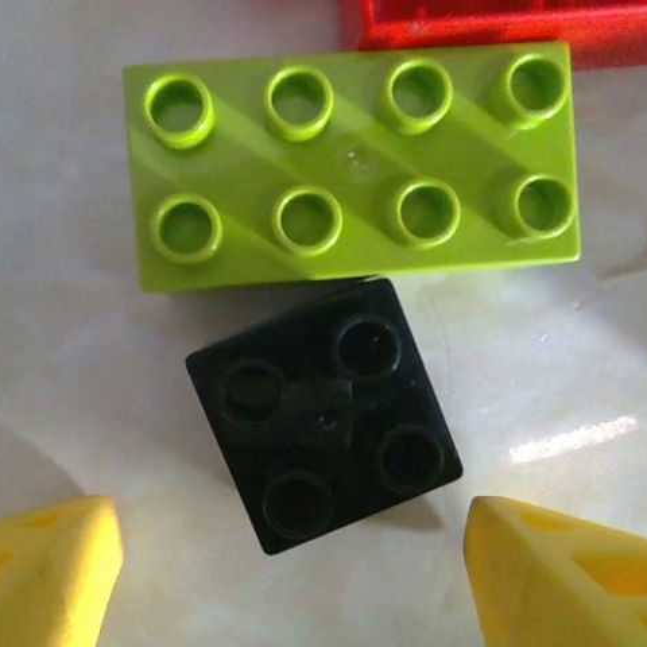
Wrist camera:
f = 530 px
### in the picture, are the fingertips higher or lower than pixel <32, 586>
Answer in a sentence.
In the picture, the fingertips appear higher than pixel <32, 586>.

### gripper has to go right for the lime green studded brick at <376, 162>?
yes

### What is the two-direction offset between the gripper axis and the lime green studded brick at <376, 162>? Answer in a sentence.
To center the lime green studded brick at <376, 162> on the tool axis, the gripper moves 12 mm to the right and 60 mm up.

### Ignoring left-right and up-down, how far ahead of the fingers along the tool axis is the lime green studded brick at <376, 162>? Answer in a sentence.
The along-axis distance from the fingertips to the lime green studded brick at <376, 162> works out to 6 mm.

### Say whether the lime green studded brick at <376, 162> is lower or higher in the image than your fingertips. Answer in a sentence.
In the image, the lime green studded brick at <376, 162> appears higher than the fingertips.

